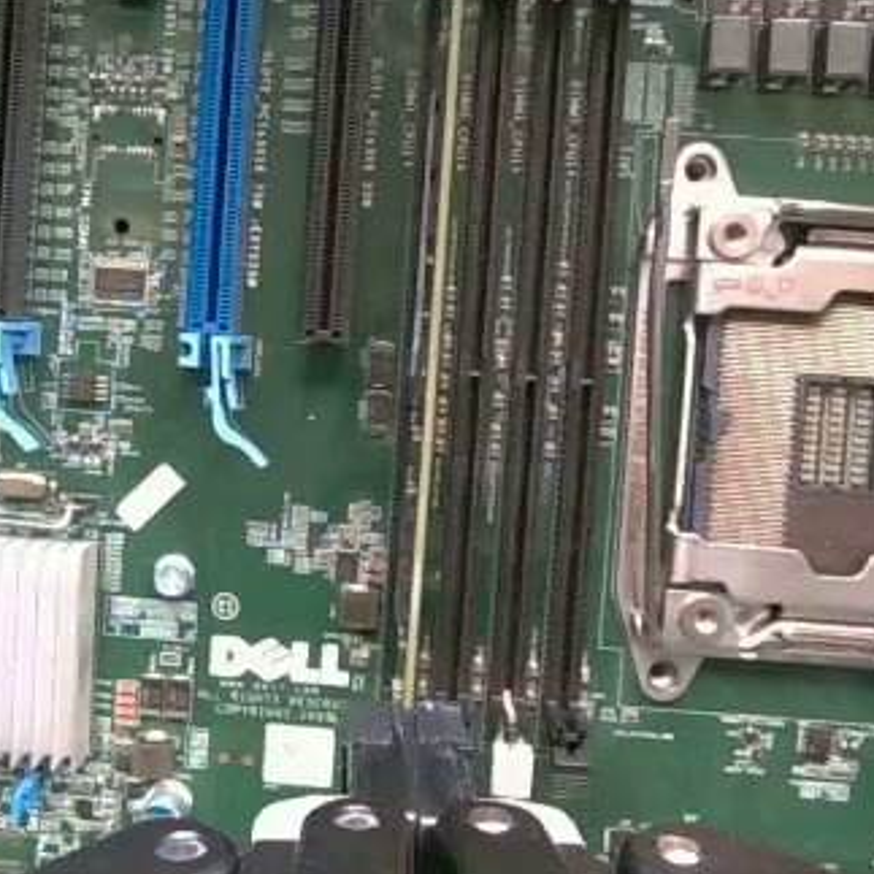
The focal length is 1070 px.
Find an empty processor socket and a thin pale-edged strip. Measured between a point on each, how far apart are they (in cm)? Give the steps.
Empty processor socket: at (840, 434), depth: about 19.6 cm
Thin pale-edged strip: at (426, 269), depth: about 19.8 cm
Offset in the image plane: about 8.2 cm
Depth offset = 19.8 - 19.6 = 0.2 cm
Total distance = sqrt(offset in the image plane^2 + depth offset^2) = sqrt(8.2^2 + 0.2^2) = 8.2 cm
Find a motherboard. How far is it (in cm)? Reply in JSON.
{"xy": [271, 537], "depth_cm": 20.3}
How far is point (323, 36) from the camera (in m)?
0.196
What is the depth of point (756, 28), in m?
0.195
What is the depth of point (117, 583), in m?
0.205
